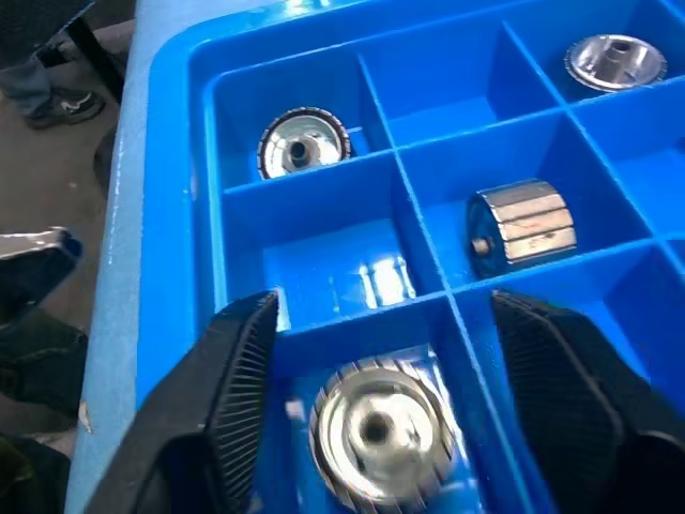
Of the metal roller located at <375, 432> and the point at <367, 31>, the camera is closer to the metal roller located at <375, 432>.
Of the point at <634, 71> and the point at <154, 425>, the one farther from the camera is the point at <634, 71>.
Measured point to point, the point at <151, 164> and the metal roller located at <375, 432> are 98 millimeters apart.
